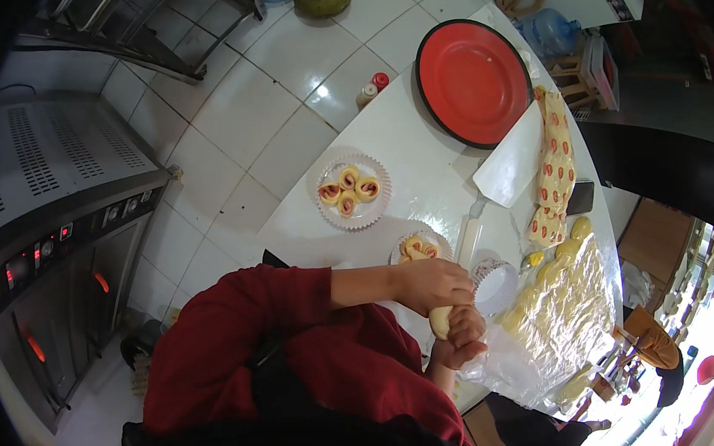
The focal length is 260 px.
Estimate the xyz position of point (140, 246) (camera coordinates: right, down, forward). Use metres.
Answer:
(-1.068, 0.095, 0.957)

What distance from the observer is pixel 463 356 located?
0.25 meters

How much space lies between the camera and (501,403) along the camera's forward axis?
1.08 m

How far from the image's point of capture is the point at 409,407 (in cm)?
20.4

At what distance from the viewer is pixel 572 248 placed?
1.428 ft

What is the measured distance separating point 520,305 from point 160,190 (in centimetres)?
132.8

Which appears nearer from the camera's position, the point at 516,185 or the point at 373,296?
the point at 373,296

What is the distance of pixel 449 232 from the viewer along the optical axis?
0.41m

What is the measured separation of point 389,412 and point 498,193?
35.9 cm

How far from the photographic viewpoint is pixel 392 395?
205 mm

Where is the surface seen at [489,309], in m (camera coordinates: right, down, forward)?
(0.266, 0.172, 0.457)

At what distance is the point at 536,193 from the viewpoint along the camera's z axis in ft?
1.35

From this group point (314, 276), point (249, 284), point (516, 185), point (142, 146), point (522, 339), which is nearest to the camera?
point (249, 284)

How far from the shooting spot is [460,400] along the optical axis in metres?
1.09

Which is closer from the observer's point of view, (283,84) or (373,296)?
(373,296)

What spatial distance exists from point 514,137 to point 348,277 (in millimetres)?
330

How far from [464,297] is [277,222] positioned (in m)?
0.28

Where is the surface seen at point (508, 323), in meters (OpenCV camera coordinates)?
(0.325, 0.215, 0.467)

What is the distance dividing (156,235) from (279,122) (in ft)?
2.73

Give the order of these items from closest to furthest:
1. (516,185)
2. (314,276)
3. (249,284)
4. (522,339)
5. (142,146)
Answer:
1. (249,284)
2. (314,276)
3. (516,185)
4. (522,339)
5. (142,146)

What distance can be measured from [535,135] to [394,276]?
34.7 centimetres

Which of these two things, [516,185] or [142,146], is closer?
[516,185]

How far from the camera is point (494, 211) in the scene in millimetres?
415
